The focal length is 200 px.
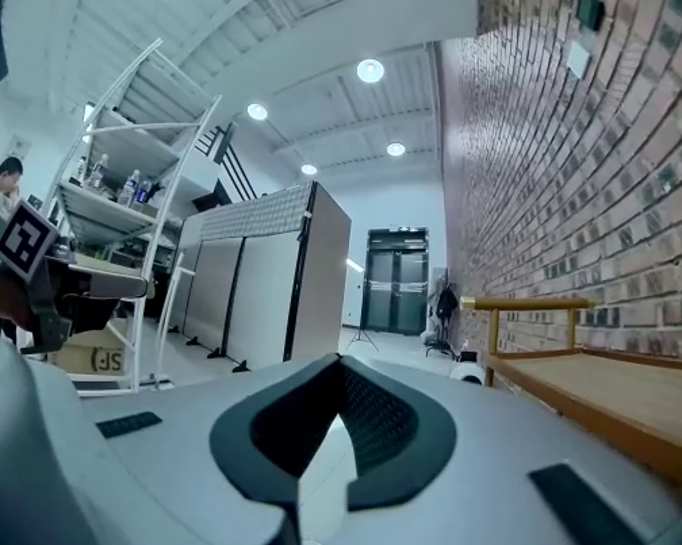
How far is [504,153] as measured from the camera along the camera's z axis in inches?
37.09

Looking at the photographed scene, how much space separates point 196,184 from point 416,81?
527.2cm

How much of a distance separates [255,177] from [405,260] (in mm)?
5034

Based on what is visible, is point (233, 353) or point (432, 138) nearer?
point (233, 353)

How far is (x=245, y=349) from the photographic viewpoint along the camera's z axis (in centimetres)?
176.3

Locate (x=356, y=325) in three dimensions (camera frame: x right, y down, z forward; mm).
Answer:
(441, 1518, 5787)

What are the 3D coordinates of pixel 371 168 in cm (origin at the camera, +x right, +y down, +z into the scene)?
(106.5, -361.0, 648.9)

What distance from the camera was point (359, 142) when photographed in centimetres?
561.2

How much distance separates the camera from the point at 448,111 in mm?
2572

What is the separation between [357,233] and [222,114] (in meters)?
5.10

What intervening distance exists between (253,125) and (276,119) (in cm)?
79.3

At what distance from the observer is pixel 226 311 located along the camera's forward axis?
1983mm

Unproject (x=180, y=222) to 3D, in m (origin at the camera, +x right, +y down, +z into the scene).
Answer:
(-3.317, -0.969, 3.494)

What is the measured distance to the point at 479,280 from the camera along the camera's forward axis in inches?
70.18

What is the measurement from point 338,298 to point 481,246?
60.90 inches

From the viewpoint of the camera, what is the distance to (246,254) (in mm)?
2006

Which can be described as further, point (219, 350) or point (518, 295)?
point (219, 350)

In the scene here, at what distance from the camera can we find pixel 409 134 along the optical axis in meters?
5.02

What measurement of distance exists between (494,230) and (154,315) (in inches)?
181.27

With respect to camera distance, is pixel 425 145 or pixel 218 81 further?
pixel 425 145

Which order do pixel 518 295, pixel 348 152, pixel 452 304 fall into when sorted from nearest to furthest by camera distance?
pixel 518 295 → pixel 452 304 → pixel 348 152

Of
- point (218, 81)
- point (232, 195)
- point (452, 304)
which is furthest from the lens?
point (232, 195)

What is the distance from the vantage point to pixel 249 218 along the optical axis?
209.4cm
